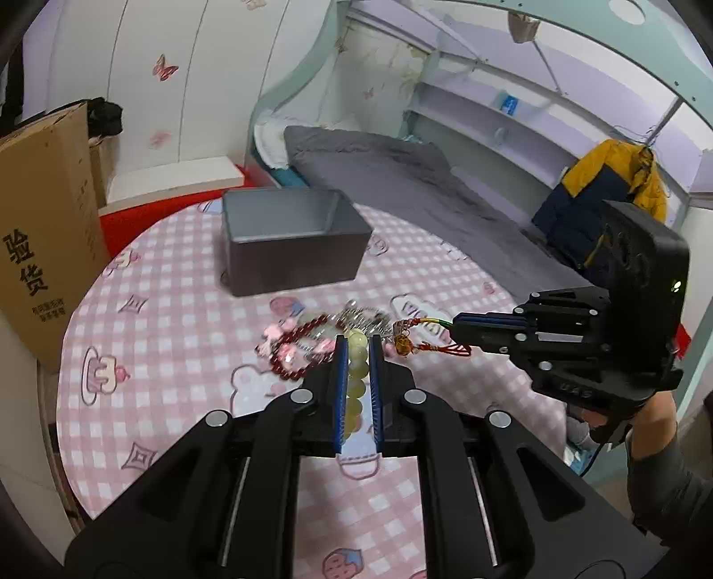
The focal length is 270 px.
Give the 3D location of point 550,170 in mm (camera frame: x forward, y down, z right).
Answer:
(1174, -575, 1061)

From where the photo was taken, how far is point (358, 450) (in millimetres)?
172

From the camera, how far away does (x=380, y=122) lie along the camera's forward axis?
1699 mm

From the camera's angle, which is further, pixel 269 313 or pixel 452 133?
pixel 452 133

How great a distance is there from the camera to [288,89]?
116.0 centimetres

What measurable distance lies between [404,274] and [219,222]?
24.9 centimetres

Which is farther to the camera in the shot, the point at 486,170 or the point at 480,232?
the point at 486,170

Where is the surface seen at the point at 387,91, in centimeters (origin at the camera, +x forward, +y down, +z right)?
(153.7, -122.2, 19.2)

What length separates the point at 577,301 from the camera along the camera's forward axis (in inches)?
6.28

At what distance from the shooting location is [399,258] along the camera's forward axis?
37.4 centimetres

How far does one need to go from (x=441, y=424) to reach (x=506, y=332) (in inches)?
4.54

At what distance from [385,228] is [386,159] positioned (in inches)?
41.62

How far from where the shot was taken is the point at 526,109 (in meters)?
1.184

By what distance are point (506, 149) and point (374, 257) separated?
1497 millimetres

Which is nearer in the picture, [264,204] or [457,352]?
[457,352]

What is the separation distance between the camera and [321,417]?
7.4cm

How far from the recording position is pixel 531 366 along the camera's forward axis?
12.4 centimetres

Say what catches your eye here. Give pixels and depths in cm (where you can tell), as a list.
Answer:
- cardboard box (40, 232)
- open grey rectangular box (290, 241): 23.1 cm
- dark red bead bracelet (299, 348)
- pale yellow-green bead bracelet (357, 383)
